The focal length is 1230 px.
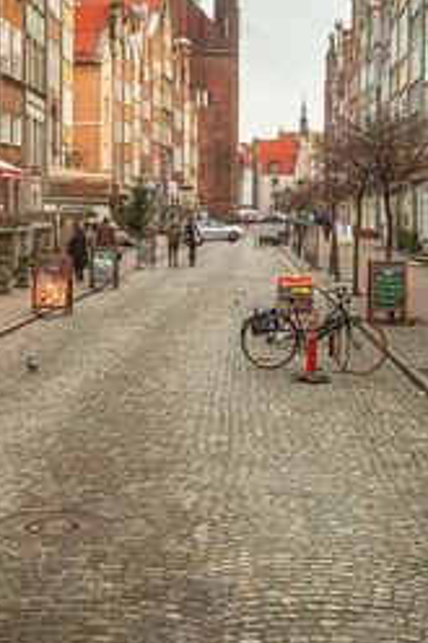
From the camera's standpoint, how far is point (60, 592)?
6.84 metres

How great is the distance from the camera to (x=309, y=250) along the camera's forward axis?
1923 inches

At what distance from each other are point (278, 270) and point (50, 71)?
20.9 metres

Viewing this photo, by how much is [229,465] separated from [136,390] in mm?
4506

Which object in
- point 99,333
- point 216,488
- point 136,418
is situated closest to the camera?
point 216,488

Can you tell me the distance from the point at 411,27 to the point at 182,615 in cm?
5756

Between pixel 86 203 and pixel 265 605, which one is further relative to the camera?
pixel 86 203

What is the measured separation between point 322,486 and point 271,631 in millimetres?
3354

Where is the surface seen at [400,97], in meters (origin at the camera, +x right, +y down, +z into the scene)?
(10.32, -12.34, 66.87)

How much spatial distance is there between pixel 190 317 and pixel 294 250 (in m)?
36.4

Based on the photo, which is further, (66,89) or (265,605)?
(66,89)

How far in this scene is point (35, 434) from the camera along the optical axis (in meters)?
11.7

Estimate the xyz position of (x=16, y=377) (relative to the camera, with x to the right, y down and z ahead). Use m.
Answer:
(-2.52, 0.69, 15.90)

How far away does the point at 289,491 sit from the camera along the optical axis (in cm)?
939

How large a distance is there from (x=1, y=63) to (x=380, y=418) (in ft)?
122

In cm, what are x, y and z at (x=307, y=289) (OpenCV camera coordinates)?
(136, -48, 1805)

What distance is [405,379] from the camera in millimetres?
15711

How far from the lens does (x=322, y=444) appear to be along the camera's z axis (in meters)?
11.3

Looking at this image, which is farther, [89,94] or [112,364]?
[89,94]

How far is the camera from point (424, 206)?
184 ft

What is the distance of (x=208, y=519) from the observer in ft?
27.8

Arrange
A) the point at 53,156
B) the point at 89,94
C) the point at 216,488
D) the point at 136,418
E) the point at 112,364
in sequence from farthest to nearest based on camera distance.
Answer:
the point at 89,94 → the point at 53,156 → the point at 112,364 → the point at 136,418 → the point at 216,488

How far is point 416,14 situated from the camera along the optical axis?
2294 inches
